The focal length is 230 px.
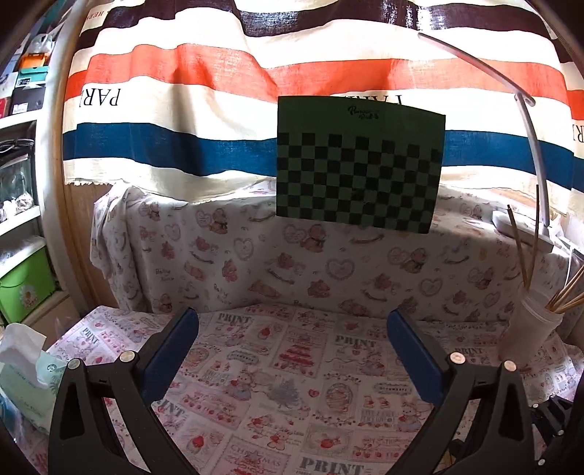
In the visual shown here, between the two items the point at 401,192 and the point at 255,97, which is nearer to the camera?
the point at 401,192

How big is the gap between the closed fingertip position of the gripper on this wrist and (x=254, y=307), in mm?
202

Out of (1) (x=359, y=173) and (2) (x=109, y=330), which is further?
(2) (x=109, y=330)

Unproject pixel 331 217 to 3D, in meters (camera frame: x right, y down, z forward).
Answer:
(0.043, -0.029, 0.234)

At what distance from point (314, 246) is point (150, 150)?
273 millimetres

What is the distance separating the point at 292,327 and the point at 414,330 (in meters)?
0.219

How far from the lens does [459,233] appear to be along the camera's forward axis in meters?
0.225

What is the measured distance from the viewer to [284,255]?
0.947 feet

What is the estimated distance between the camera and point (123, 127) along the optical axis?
262 mm

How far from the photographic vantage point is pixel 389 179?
202mm

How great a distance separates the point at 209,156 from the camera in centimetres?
28.6

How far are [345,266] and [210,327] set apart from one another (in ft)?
0.684

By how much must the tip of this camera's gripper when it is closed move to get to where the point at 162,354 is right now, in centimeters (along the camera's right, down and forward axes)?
(-4.9, 0.7, -6.2)

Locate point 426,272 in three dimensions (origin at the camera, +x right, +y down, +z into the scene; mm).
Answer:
(177, 37, 253)

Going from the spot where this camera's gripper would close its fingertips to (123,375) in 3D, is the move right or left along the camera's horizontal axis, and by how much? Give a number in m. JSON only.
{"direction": "left", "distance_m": 0.056}

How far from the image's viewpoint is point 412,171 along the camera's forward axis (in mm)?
191

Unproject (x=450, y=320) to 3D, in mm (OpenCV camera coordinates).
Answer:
(250, 119, 271)

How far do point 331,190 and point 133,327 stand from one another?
0.328 meters

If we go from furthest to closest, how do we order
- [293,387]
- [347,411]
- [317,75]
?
[317,75]
[293,387]
[347,411]

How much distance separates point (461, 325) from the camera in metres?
0.260

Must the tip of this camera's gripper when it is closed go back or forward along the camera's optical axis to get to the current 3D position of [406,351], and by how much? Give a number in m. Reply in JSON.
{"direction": "back", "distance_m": 0.050}

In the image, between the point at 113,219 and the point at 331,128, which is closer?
the point at 331,128

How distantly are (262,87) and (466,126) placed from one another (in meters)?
0.330

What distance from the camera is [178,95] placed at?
0.245 m

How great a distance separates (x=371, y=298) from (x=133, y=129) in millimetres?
432

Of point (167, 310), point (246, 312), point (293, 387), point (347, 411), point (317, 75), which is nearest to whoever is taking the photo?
point (347, 411)

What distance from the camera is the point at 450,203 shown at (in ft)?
1.004
